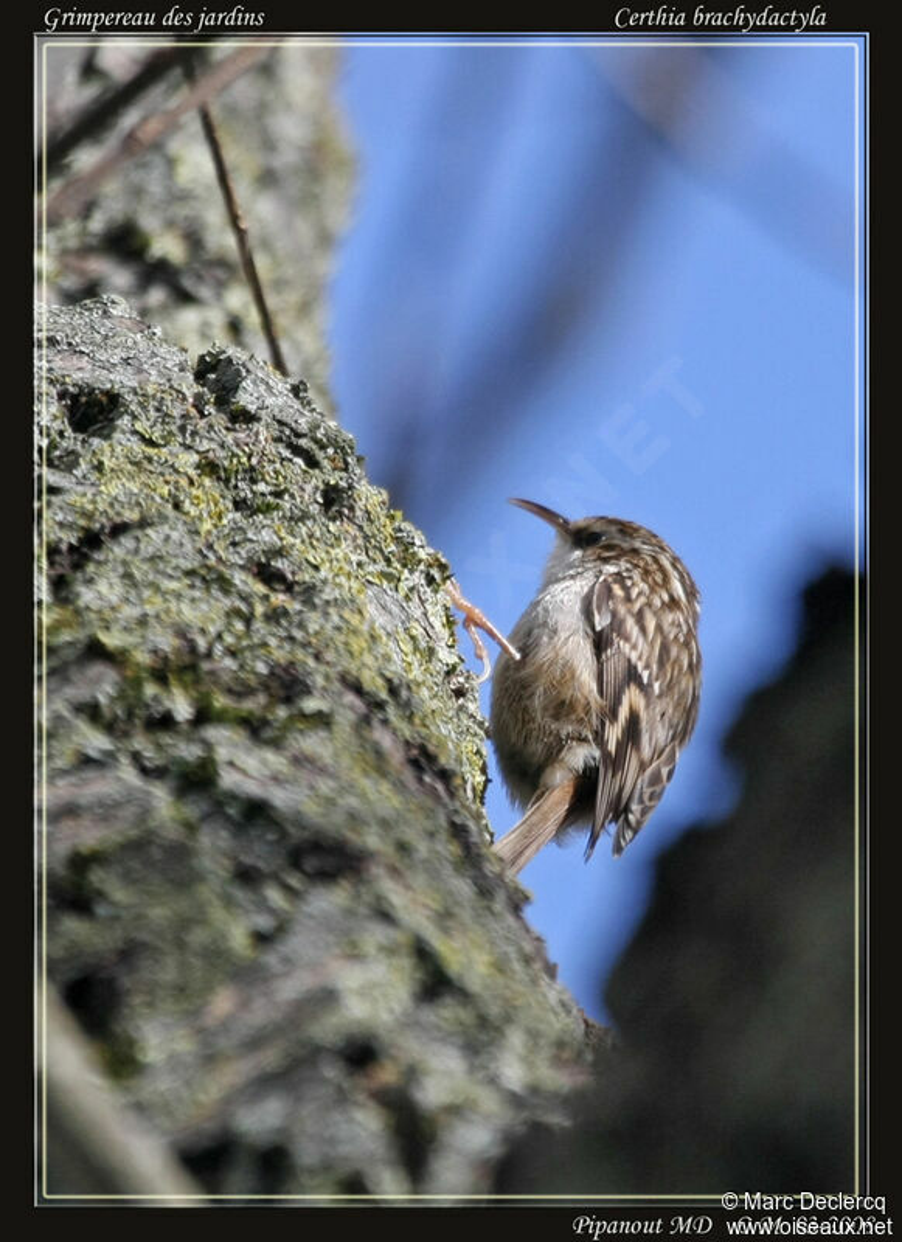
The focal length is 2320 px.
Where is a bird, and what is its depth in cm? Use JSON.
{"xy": [595, 685], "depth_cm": 57.7}
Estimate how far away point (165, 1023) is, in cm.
34.5
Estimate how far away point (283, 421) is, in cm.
43.6
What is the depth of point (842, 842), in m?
0.325
